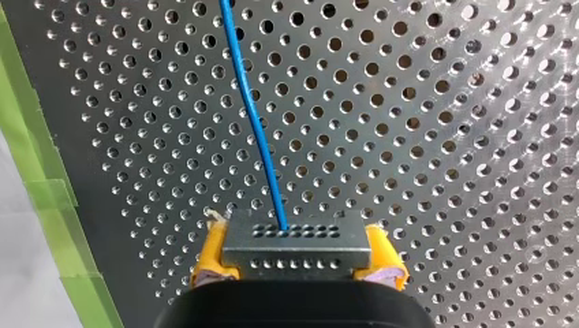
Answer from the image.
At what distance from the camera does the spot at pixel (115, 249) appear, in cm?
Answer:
35.0 cm
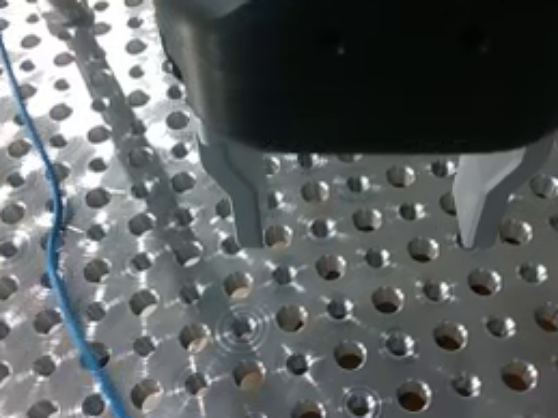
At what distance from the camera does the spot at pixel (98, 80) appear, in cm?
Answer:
25.5 cm
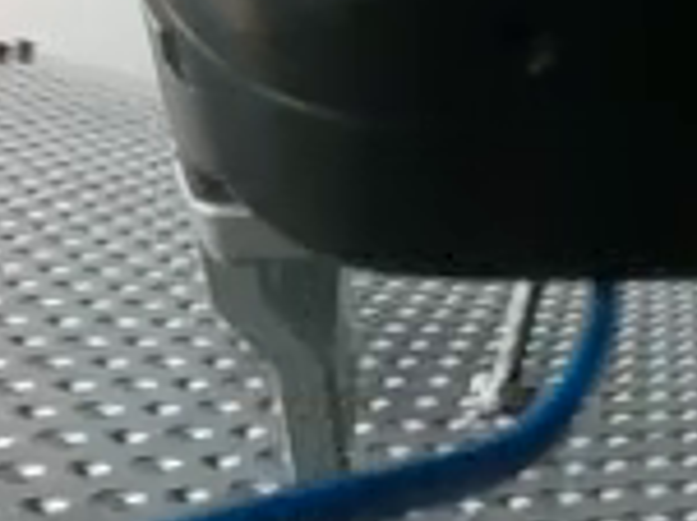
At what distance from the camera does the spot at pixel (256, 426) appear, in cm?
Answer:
31.2 cm
